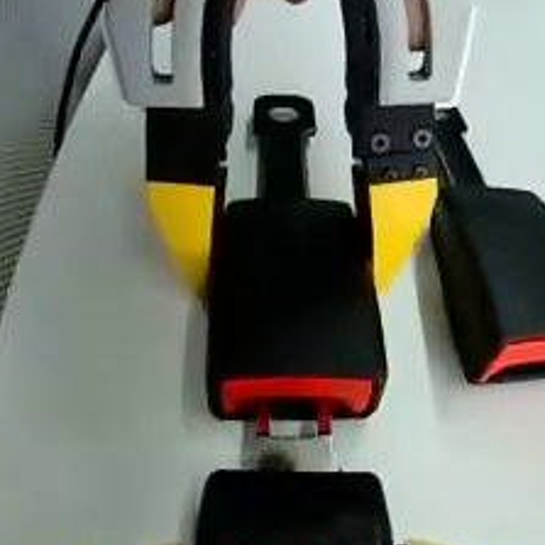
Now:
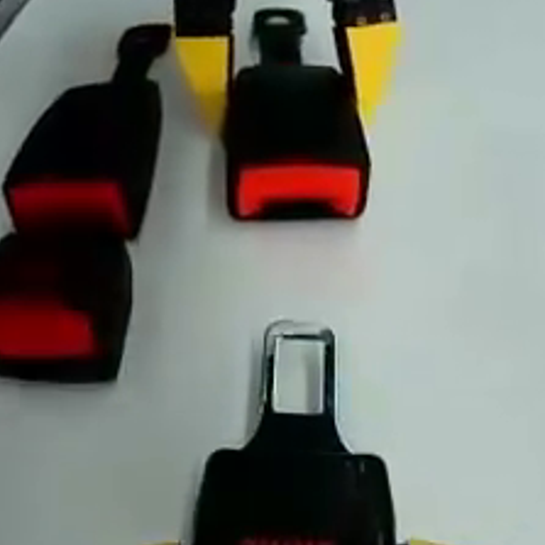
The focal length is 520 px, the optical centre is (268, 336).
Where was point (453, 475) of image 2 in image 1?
out of view
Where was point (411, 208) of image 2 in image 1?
out of view
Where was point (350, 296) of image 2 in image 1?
out of view
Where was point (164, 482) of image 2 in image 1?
out of view
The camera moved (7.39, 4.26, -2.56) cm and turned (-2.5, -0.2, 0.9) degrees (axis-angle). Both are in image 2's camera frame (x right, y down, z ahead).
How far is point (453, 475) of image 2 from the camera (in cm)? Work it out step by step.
In image 1: out of view, so can't triangulate
Estimated depth ≈ 14.9 cm
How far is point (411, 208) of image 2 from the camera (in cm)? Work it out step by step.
In image 1: out of view, so can't triangulate
Estimated depth ≈ 20.1 cm
